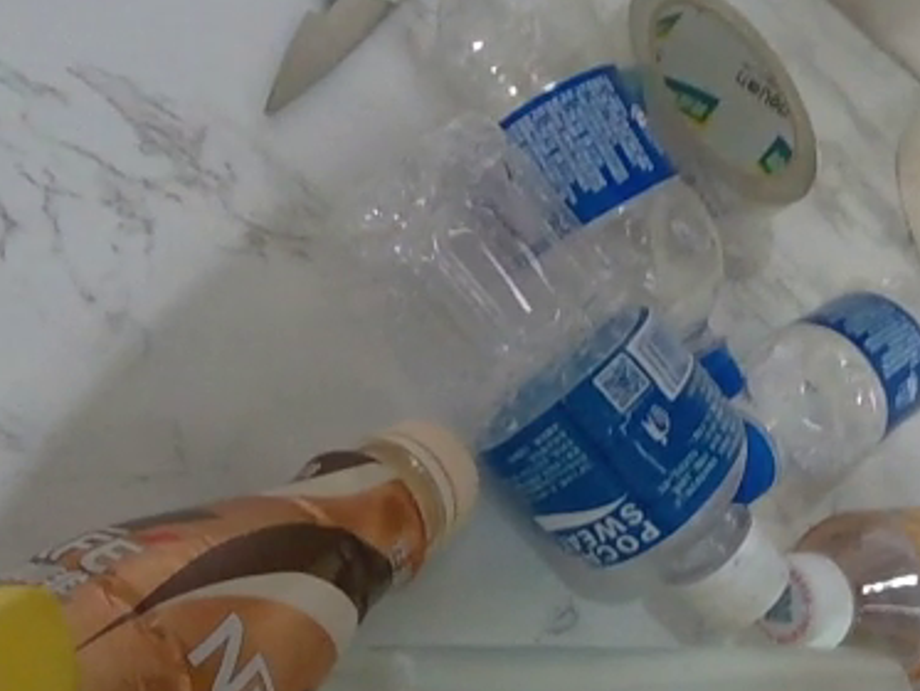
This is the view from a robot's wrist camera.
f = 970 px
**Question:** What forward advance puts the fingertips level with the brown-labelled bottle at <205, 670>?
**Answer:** around 4.4 cm

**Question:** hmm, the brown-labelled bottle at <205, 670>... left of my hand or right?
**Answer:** left

